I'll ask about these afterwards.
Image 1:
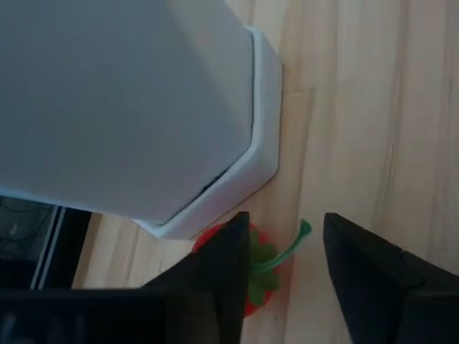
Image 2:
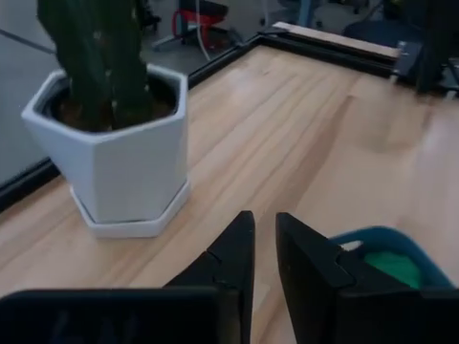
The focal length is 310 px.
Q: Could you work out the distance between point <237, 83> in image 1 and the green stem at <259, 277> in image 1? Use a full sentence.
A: The Euclidean distance from point <237, 83> in image 1 to the green stem at <259, 277> in image 1 measures 82 mm.
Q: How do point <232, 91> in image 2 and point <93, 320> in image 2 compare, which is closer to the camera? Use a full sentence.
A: Between point <232, 91> in image 2 and point <93, 320> in image 2, the one closer to the camera is point <93, 320> in image 2.
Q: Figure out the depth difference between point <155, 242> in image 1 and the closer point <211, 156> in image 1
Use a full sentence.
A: The depth of point <155, 242> in image 1 exceeds that of point <211, 156> in image 1 by 61 mm.
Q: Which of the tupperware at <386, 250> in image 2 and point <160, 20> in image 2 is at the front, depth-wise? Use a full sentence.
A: Of the tupperware at <386, 250> in image 2 and point <160, 20> in image 2, the camera is closer to the tupperware at <386, 250> in image 2.
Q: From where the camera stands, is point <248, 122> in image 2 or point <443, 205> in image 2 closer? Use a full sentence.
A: Between point <248, 122> in image 2 and point <443, 205> in image 2, the one that comes first in depth is point <443, 205> in image 2.
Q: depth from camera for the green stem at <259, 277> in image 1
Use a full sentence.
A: Along the camera's viewing axis, the green stem at <259, 277> in image 1 is 129 mm out.
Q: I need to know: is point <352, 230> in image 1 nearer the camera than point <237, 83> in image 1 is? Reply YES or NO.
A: YES
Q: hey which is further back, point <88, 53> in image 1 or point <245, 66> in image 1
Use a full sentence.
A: For point <88, 53> in image 1 versus point <245, 66> in image 1, the deeper object is point <245, 66> in image 1.
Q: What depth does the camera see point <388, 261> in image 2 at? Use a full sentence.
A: The camera is separated from point <388, 261> in image 2 by 255 mm.
